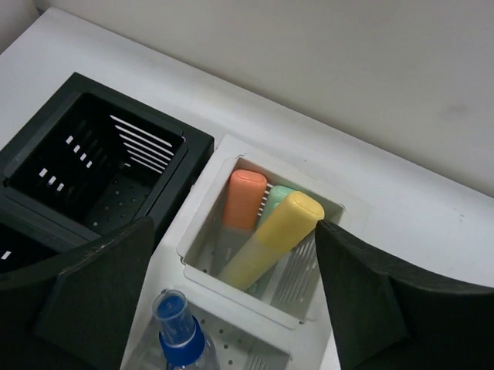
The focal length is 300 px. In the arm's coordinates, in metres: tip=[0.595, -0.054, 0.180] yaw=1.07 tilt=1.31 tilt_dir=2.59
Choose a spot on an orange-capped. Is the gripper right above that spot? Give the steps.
Orange-capped: at (245, 199)
Where the gripper would land: (219, 255)
Gap right in the picture ≈ 0.012 m
Gap up in the picture ≈ 0.028 m
Picture right, in the arm's axes = (cos(yaw), sin(yaw)) = (cos(1.07), sin(1.07)) = (0.480, 0.877)
Picture up, in the arm's axes = (-sin(yaw), cos(yaw)) = (-0.877, 0.480)
Move = gap right * picture right + gap up * picture up = 0.012 * (0.480, 0.877) + 0.028 * (-0.877, 0.480) = (-0.019, 0.024) m
Goal = tip + move = (0.595, -0.054) + (-0.019, 0.024) = (0.576, -0.030) m
Length of the move = sqrt((-0.019)^2 + 0.024^2) = 0.031 m
Lined up (within 0.02 m)? 0.031 >= 0.02, so no
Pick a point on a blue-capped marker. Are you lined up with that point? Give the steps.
Blue-capped marker: at (179, 327)
Where the gripper would land: (219, 255)
Gap right in the picture ≈ -0.023 m
Gap up in the picture ≈ -0.048 m
Picture right, in the arm's axes = (cos(yaw), sin(yaw)) = (cos(1.07), sin(1.07)) = (0.480, 0.877)
Picture up, in the arm's axes = (-sin(yaw), cos(yaw)) = (-0.877, 0.480)
Move = gap right * picture right + gap up * picture up = -0.023 * (0.480, 0.877) + (-0.048) * (-0.877, 0.480) = (0.031, -0.043) m
Goal = tip + move = (0.595, -0.054) + (0.031, -0.043) = (0.626, -0.097) m
Length of the move = sqrt(0.031^2 + (-0.043)^2) = 0.053 m
Lined up (within 0.02 m)? 0.053 >= 0.02, so no
